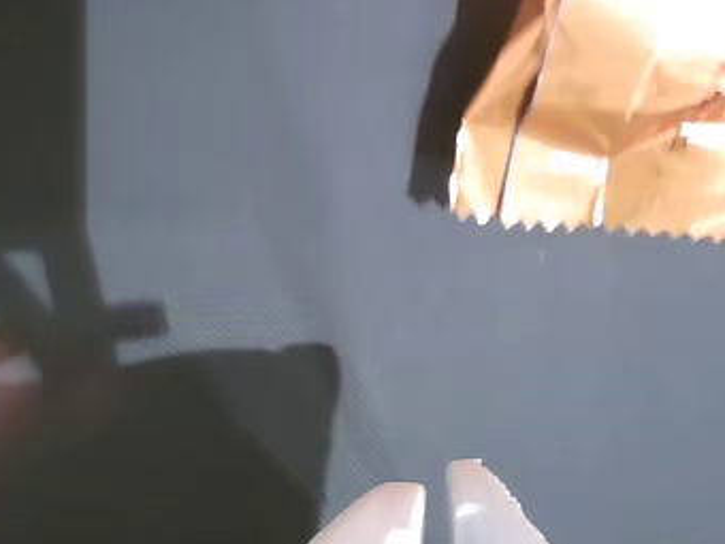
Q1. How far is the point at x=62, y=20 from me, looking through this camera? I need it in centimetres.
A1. 15.4 centimetres

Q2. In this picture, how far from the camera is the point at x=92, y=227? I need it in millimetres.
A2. 158 millimetres

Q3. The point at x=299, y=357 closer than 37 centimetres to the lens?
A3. Yes

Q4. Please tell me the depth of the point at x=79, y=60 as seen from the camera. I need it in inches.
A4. 6.1 inches

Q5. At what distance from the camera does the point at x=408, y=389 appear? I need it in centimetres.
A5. 15.8 centimetres

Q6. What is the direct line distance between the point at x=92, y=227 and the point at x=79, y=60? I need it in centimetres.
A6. 2.3 centimetres

